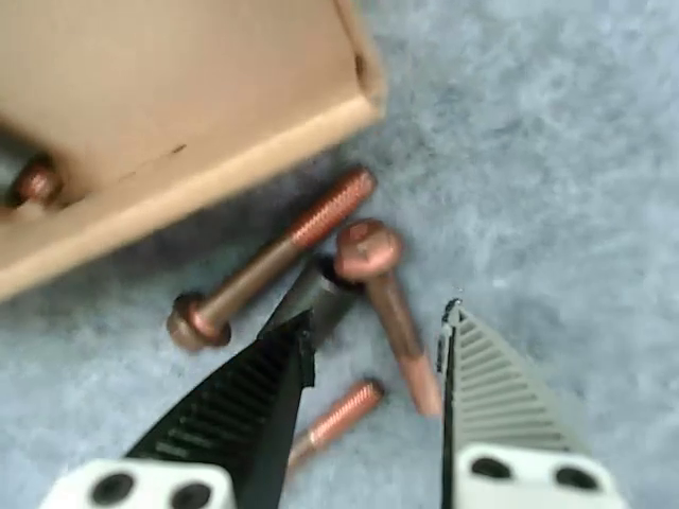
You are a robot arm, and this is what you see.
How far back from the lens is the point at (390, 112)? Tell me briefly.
The range from the camera to the point at (390, 112) is 12.3 centimetres.
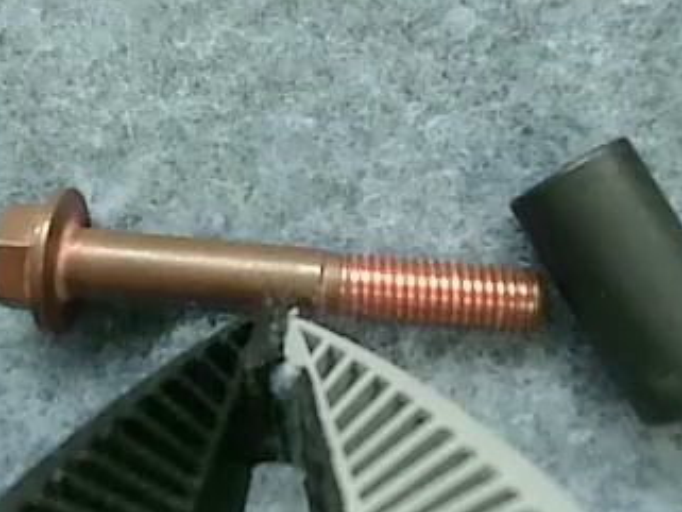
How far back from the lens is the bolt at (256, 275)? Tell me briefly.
The range from the camera to the bolt at (256, 275) is 13.0 centimetres.
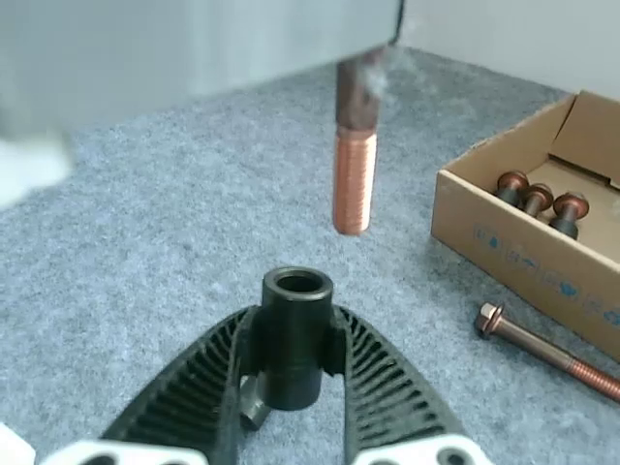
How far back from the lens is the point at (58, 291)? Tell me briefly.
The range from the camera to the point at (58, 291) is 27.7 centimetres.
